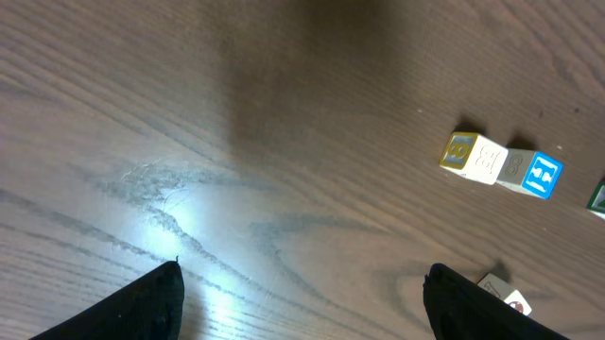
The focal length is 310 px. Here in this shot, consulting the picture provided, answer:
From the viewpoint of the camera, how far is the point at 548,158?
0.233 meters

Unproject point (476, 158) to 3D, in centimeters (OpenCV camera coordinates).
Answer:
(12.6, -0.9, 22.4)

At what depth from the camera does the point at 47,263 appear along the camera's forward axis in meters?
0.201

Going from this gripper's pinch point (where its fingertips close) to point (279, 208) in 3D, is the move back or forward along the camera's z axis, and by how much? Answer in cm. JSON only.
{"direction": "forward", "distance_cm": 13.2}

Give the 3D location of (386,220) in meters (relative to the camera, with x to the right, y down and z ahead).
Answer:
(0.066, 0.040, 0.248)

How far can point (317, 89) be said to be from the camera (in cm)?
21.9

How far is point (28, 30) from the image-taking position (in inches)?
7.03

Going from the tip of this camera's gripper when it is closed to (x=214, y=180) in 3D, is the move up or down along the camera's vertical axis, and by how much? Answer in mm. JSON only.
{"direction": "up", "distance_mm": 27}

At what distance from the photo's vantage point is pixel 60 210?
0.646ft

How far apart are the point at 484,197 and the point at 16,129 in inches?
13.55

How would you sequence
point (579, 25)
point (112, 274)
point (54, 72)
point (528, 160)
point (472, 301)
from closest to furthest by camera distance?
1. point (472, 301)
2. point (54, 72)
3. point (112, 274)
4. point (528, 160)
5. point (579, 25)

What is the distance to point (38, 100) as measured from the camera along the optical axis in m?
0.185

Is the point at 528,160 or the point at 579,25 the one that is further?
the point at 579,25

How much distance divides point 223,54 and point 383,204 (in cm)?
16.2

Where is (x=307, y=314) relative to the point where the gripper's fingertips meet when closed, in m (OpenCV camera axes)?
(0.003, 0.082, 0.151)

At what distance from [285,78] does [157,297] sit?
16.8cm

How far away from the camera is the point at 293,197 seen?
228mm

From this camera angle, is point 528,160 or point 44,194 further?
point 528,160

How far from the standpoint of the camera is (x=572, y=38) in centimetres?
25.8

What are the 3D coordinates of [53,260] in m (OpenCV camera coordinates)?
(-0.166, 0.059, 0.201)

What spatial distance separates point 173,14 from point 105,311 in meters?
0.187

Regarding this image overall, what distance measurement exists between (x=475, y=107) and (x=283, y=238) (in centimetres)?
18.7

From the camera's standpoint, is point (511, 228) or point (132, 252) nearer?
point (132, 252)

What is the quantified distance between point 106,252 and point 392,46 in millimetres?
249

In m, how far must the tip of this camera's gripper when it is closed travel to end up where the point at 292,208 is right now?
0.135

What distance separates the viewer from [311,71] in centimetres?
21.7

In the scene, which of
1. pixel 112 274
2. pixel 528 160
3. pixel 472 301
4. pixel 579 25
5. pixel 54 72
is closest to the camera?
pixel 472 301
